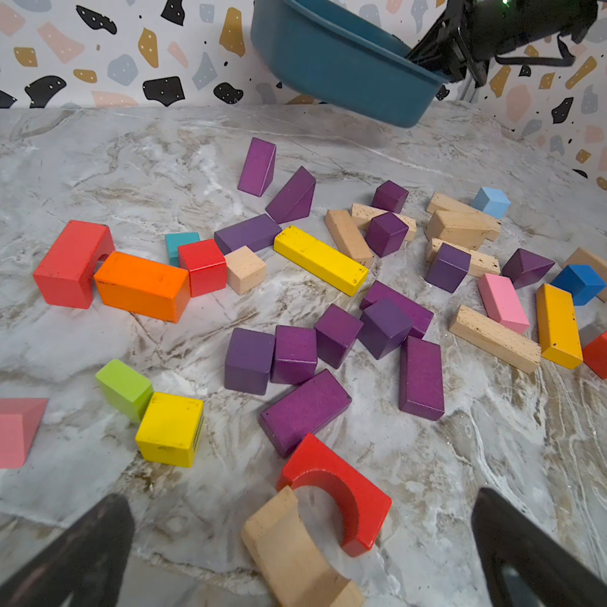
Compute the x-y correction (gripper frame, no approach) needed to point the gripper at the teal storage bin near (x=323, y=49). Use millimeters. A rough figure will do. 20 right and 152 up
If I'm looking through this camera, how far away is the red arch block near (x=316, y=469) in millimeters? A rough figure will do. 183
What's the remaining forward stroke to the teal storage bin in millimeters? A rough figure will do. 334
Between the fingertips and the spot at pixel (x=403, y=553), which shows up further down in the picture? the spot at pixel (x=403, y=553)
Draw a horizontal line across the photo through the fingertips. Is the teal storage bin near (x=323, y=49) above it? yes
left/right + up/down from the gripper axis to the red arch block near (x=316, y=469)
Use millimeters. 7 right and 64 down
